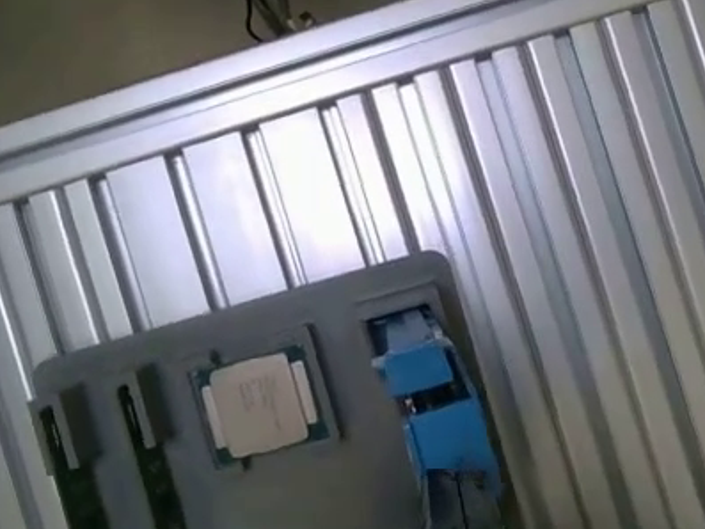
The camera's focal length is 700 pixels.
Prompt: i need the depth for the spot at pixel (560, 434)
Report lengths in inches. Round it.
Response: It's about 13 in away.

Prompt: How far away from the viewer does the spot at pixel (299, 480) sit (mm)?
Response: About 337 mm.

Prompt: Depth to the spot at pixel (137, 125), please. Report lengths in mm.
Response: Approximately 349 mm.

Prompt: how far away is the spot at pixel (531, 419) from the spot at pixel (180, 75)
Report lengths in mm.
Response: I get 238 mm.

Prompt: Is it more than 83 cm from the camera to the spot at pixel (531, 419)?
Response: no

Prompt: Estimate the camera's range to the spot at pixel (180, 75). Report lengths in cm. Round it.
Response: Maybe 34 cm.

